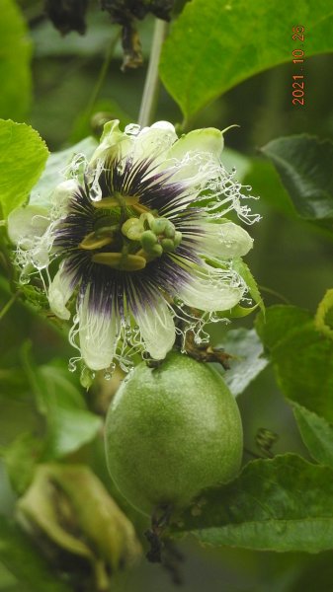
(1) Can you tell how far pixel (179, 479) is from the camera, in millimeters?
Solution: Roughly 450 millimeters.
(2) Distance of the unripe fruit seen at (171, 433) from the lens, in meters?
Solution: Approximately 0.449 meters.
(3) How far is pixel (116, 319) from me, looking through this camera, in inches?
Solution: Roughly 18.3 inches from the viewpoint.
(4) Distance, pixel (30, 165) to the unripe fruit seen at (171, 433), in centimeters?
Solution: Close to 9.4 centimeters.
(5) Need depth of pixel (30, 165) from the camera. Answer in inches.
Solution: Roughly 17.7 inches from the viewpoint.
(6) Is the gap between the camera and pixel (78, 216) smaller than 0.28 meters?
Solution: Nope.
